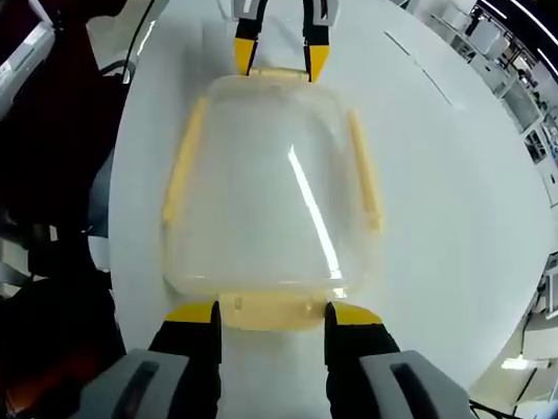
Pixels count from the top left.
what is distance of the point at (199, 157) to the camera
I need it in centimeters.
The distance from the camera to the point at (199, 157) is 19.9 cm.
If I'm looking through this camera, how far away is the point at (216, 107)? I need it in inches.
The estimated depth of the point at (216, 107) from the camera is 8.7 in.
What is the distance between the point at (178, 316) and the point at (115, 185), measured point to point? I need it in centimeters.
The point at (115, 185) lies at a distance from the point at (178, 316) of about 17.0 cm.
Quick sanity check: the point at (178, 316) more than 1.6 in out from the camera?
yes
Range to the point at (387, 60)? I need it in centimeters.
The camera is separated from the point at (387, 60) by 33.0 cm.
